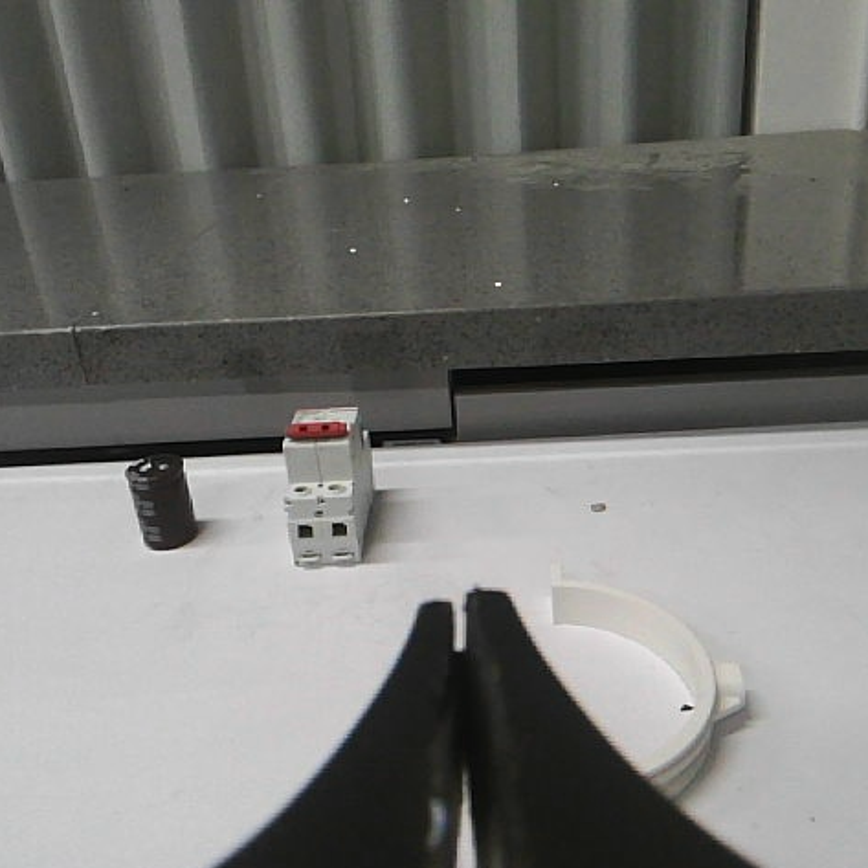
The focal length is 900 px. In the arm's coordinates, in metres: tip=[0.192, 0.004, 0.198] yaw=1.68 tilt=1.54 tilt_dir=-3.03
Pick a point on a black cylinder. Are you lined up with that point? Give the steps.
Black cylinder: pixel (158, 485)
Spot straight below the gripper: below the picture
Error right in the picture ≈ -0.177 m
Error up in the picture ≈ 0.342 m
Picture right, in the arm's axes = (cos(yaw), sin(yaw)) = (cos(1.68), sin(1.68)) = (-0.109, 0.994)
Picture up, in the arm's axes = (-sin(yaw), cos(yaw)) = (-0.994, -0.109)
Move = error right × picture right + error up × picture up = -0.177 × (-0.109, 0.994) + 0.342 × (-0.994, -0.109) = (-0.321, -0.213) m
Goal = tip + move = (0.192, 0.004) + (-0.321, -0.213) = (-0.129, -0.209) m
Distance to move = √((-0.321)² + (-0.213)²) = 0.385 m
Lined up (within 0.02 m)? 0.385 ≥ 0.02, so no
